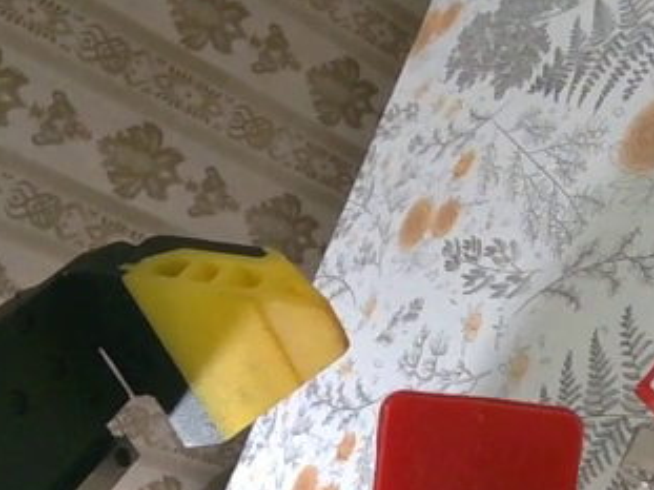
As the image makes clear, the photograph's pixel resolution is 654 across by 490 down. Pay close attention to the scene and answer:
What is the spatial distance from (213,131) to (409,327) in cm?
31.9

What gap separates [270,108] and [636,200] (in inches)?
17.89

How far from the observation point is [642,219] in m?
0.370

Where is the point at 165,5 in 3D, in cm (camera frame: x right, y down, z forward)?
(-13.4, -20.0, 74.5)

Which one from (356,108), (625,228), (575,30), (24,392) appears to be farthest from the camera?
(356,108)

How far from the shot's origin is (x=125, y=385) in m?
0.253

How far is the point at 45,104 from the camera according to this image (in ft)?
2.338

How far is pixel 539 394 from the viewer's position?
14.98 inches

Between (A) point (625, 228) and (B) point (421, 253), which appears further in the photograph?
(B) point (421, 253)

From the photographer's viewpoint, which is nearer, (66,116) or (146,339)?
(146,339)

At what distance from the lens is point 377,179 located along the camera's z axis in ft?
2.221

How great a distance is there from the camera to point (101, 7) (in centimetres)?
72.6

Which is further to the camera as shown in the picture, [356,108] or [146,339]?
[356,108]

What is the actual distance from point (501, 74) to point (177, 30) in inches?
12.34

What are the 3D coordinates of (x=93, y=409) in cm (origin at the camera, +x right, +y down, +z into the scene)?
(-6.6, 4.7, 23.9)

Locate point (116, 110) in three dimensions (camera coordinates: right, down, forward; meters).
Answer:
(-0.173, -0.110, 0.732)

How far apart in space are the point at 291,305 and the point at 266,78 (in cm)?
59.0

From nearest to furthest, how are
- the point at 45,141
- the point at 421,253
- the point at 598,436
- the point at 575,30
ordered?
1. the point at 598,436
2. the point at 575,30
3. the point at 421,253
4. the point at 45,141

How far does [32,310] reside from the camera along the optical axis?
0.231 m

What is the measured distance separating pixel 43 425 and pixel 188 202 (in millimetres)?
539

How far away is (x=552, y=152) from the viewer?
463 millimetres

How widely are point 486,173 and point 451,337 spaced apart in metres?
0.114

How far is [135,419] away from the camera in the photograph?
741 mm
